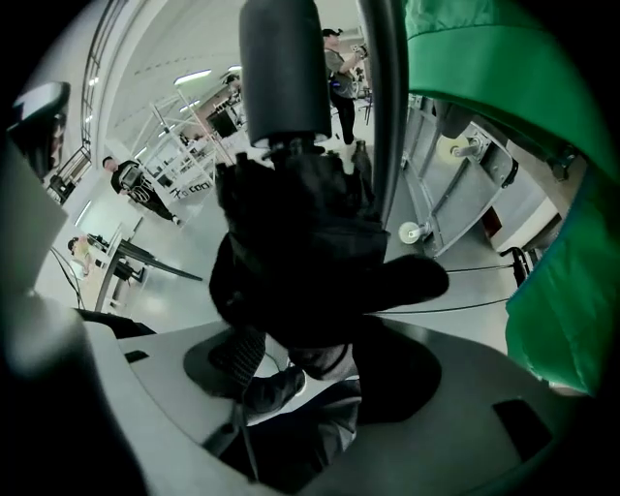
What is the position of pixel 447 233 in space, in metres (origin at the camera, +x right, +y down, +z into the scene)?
(0.665, -0.056, 0.563)

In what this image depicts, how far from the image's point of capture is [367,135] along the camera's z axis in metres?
2.132

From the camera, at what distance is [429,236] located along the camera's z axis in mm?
713

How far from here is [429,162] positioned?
70.2 cm

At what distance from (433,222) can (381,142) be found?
2.784 feet

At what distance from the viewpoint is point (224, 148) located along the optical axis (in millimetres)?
2472

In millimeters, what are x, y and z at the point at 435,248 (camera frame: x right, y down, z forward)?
(668, 17, 648)

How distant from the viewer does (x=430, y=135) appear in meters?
0.630

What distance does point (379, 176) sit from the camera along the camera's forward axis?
118 mm

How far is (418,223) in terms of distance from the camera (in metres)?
0.839

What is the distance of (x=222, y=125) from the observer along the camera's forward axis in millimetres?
2114

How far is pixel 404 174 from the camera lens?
1.101 metres

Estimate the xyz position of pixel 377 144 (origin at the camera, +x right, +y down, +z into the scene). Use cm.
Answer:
(5.3, -8.1, 9.9)
